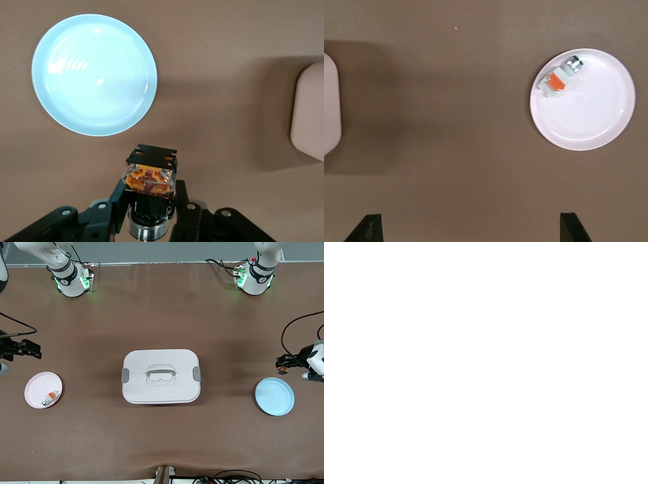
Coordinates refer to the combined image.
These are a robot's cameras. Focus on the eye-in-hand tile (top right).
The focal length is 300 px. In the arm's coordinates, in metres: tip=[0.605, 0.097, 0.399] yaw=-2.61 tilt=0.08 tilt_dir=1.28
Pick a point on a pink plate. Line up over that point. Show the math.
Pink plate: pixel (583, 99)
Where the gripper would land: (495, 104)
Gap right in the image ~ 0.161 m
Gap up in the image ~ 0.010 m
Image right, in the arm's axes = (cos(yaw), sin(yaw)) = (cos(-2.61), sin(-2.61)) = (-0.862, -0.507)
Image up, in the arm's axes = (-sin(yaw), cos(yaw)) = (0.507, -0.862)
Move = gap right * image right + gap up * image up = 0.161 * (-0.862, -0.507) + 0.010 * (0.507, -0.862) = (-0.134, -0.090) m
New position = tip + move = (0.605, 0.097) + (-0.134, -0.090) = (0.471, 0.007) m
Distance to move = sqrt((-0.134)**2 + (-0.090)**2) = 0.161 m
Lined up before moving (within 0.02 m)? 0.161 >= 0.02, so no
